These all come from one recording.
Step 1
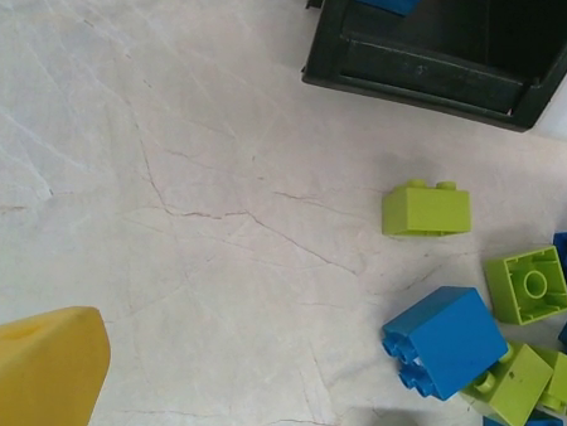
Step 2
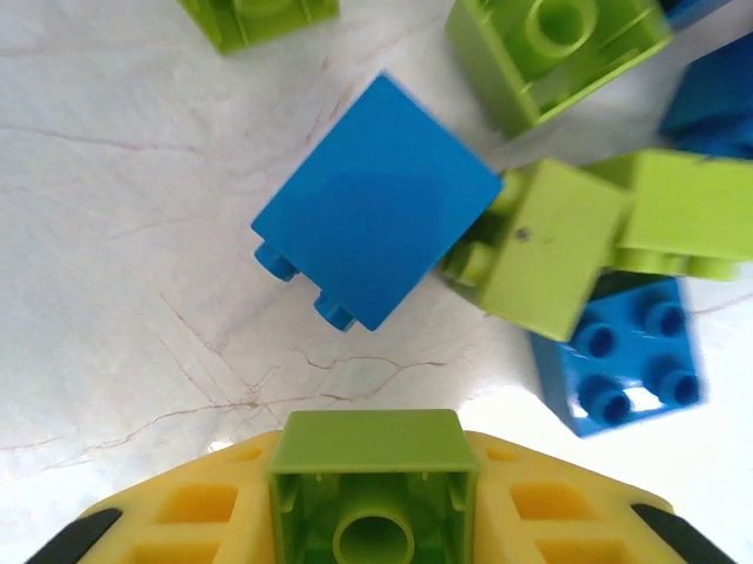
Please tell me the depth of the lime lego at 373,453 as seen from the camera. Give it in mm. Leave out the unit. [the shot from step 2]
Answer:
73
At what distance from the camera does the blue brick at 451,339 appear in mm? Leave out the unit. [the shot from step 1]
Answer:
212
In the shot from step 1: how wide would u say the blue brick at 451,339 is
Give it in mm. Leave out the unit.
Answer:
50
